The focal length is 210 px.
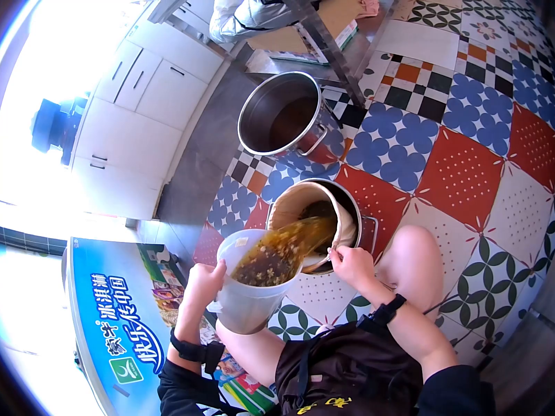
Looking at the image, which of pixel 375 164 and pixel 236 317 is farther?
pixel 375 164

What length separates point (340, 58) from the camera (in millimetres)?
495

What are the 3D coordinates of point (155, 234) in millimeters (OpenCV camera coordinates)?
(-1161, 260, 1766)

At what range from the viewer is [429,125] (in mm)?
603

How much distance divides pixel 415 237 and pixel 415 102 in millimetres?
592

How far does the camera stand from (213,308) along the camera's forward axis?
44.7cm

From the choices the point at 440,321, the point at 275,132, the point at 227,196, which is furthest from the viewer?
the point at 227,196

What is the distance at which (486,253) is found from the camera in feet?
1.43

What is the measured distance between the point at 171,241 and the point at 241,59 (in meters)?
1.54

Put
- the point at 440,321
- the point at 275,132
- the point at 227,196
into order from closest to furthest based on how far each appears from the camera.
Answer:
1. the point at 440,321
2. the point at 275,132
3. the point at 227,196

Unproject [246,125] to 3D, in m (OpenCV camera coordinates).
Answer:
(-0.118, -0.300, 0.732)

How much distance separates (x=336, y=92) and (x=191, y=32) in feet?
2.55

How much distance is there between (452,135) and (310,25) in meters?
0.62

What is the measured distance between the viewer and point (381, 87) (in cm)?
72.3

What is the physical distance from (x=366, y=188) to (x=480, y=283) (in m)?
0.57

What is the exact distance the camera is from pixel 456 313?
0.47 metres

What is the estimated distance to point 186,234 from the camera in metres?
1.38

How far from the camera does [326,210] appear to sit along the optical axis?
686 mm

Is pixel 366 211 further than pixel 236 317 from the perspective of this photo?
Yes

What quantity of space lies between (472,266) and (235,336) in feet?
2.79

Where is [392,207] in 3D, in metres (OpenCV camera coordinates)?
(0.398, -0.001, 0.665)

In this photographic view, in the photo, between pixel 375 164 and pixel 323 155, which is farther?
pixel 323 155

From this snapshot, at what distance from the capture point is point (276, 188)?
96.5cm
